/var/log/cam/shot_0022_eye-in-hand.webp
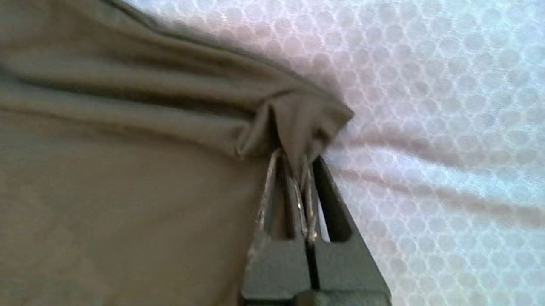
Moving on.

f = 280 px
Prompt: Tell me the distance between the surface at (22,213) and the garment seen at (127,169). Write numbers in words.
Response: Seven centimetres

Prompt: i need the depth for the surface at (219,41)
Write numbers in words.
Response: Eleven centimetres

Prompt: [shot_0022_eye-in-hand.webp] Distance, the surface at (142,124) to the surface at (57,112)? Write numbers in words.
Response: Four centimetres

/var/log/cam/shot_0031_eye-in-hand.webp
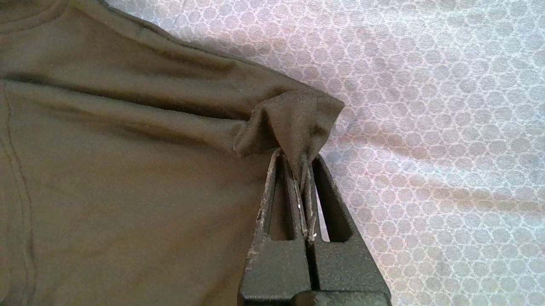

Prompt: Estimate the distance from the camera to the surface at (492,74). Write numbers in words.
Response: Twelve centimetres

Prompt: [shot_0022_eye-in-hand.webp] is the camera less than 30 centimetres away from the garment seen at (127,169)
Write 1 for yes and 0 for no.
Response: 1

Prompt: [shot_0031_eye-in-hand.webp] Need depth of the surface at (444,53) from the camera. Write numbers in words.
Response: Thirteen centimetres

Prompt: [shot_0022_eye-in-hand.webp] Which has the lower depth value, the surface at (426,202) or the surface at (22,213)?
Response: The surface at (426,202)

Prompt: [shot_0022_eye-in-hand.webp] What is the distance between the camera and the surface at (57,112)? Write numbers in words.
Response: Thirteen centimetres

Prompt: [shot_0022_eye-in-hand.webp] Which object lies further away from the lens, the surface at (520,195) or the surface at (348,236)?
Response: The surface at (520,195)

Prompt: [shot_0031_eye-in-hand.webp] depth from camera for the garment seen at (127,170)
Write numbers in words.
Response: Fifteen centimetres

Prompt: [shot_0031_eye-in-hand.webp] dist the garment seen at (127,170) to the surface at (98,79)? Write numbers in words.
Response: Five centimetres

